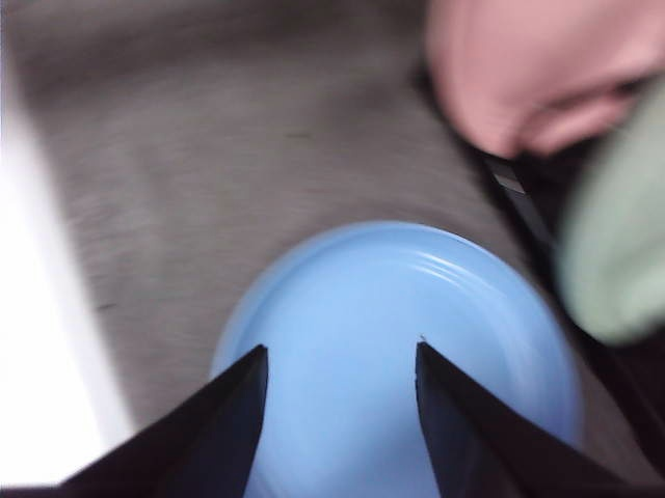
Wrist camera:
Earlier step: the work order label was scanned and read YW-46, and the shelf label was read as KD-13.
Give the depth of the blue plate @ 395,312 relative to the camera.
Approximately 27.8 centimetres.
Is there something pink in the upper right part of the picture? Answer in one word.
Yes
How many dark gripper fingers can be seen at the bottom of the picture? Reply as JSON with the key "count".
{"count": 2}
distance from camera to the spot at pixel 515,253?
Approximately 30.8 centimetres.
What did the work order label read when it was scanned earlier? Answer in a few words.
It read YW-46
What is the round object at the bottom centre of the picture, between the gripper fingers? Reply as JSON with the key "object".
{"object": "plate"}
